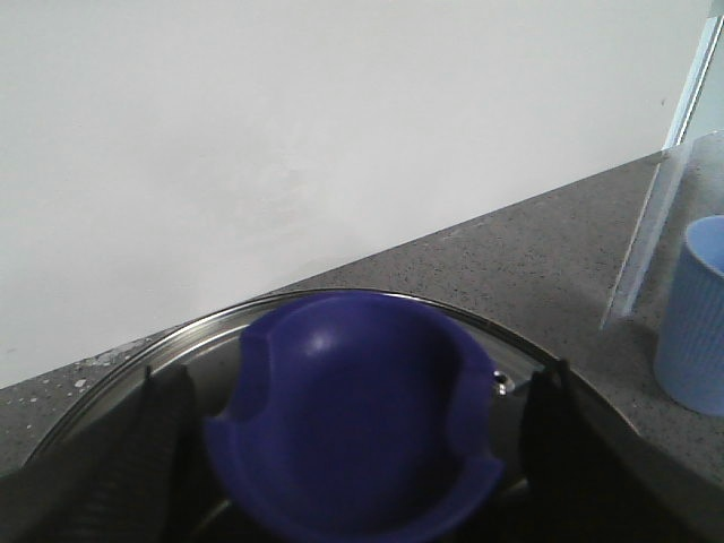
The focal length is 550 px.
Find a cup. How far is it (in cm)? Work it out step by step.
Pixel: (690, 353)
Opposite edges: (688, 226), (688, 406)
Span in pixels = 406 - 226 = 180 px
Real span ≈ 11.2 cm
Distance = focal length * real span / span in pixels = 550 * 11.2 / 180 = 34.2 cm
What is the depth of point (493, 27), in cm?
42.5
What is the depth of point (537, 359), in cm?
18.6
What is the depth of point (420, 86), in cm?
41.4
